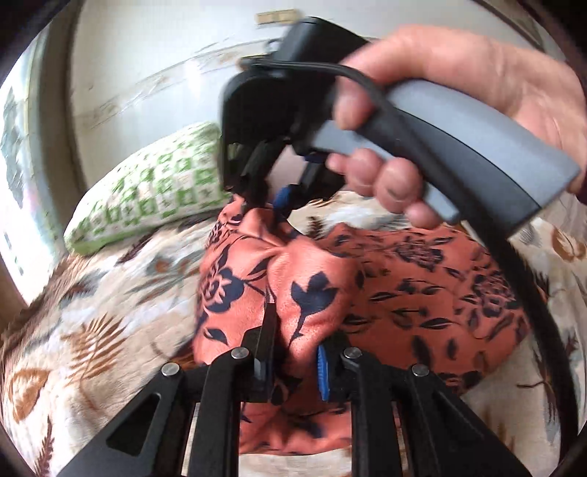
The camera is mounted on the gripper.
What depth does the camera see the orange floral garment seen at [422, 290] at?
approximately 22 centimetres
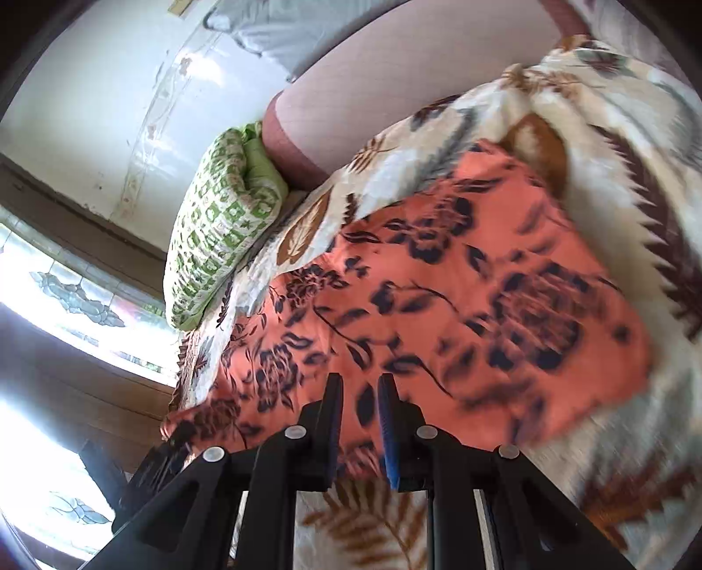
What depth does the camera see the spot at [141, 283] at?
approximately 93 centimetres
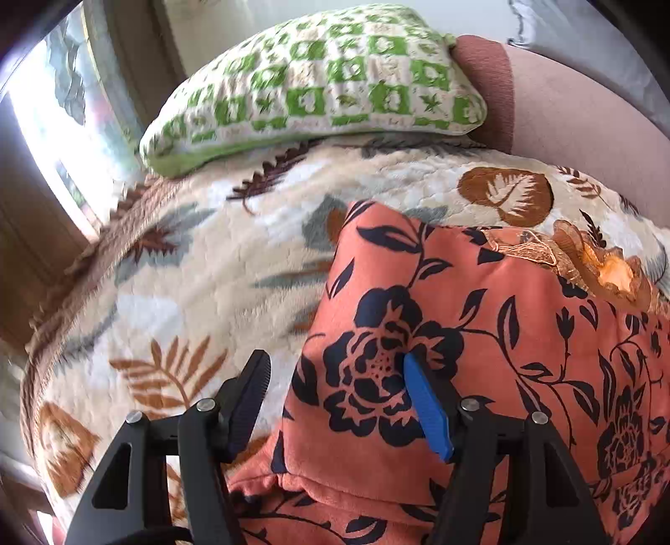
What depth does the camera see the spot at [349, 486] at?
approximately 9 centimetres
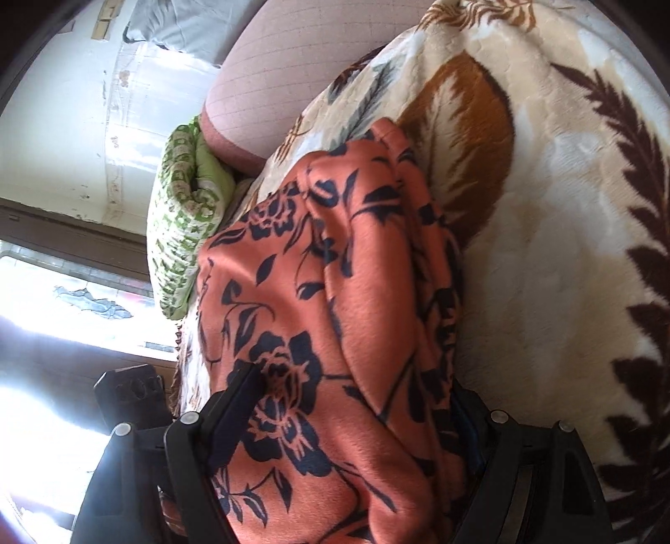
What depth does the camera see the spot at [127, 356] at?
approximately 85 centimetres
